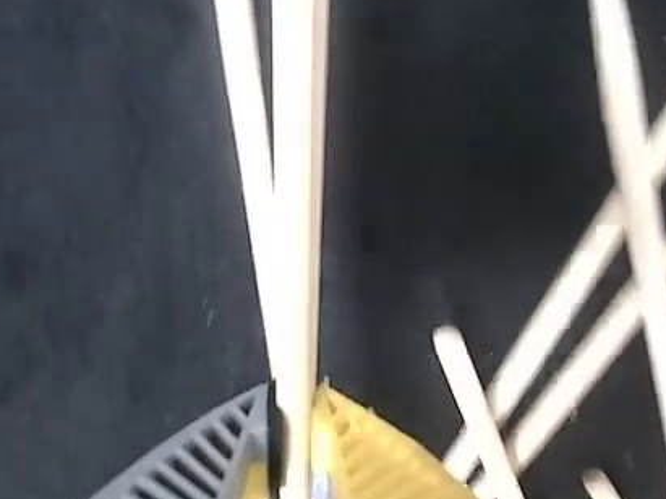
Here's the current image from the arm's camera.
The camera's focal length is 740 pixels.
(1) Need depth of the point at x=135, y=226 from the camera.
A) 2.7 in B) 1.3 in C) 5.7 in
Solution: C) 5.7 in
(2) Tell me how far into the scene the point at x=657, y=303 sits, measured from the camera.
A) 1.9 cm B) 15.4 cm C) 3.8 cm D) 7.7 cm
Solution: B) 15.4 cm
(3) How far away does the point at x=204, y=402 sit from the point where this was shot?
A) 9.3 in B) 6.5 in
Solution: B) 6.5 in
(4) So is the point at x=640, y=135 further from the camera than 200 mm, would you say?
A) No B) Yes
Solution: A) No
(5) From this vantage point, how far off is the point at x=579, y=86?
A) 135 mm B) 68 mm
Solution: A) 135 mm
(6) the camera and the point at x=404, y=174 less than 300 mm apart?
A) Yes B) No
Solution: A) Yes
